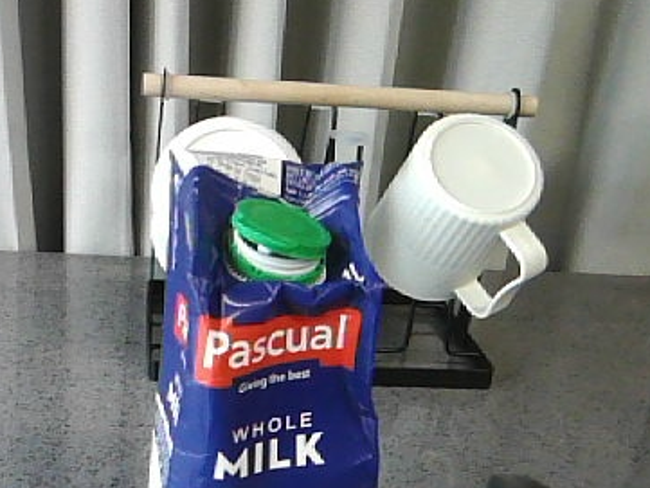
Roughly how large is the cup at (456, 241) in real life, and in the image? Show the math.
True size ~ 11.6 cm
Opposite edges: (418, 299), (523, 140)
Size in pixels = sqrt((523 - 418)**2 + (299 - 140)**2) = 191 px
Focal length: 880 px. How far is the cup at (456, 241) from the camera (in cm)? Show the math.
Distance = focal length * true size / size in pixels = 880 * 11.6 / 191 = 53.4 cm
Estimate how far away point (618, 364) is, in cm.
62.8
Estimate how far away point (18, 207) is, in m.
0.72
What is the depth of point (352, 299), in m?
0.26
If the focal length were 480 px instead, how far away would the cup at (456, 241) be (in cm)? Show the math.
Distance = focal length * true size / size in pixels = 480 * 11.6 / 191 = 29.2 cm
